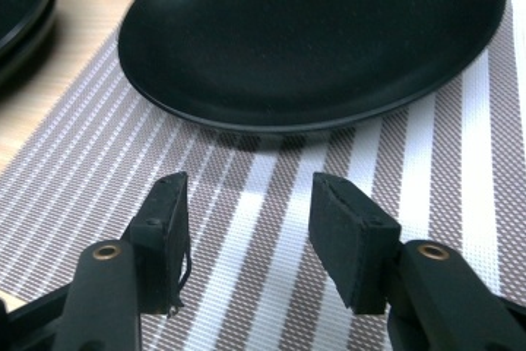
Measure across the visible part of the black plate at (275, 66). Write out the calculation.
Physical size ≈ 16.8 cm
Edge pixels: (122, 65), (466, 65)
Size in pixels = 466 − 122 = 344 px
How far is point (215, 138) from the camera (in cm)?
17.6
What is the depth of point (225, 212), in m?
0.150
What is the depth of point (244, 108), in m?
0.166
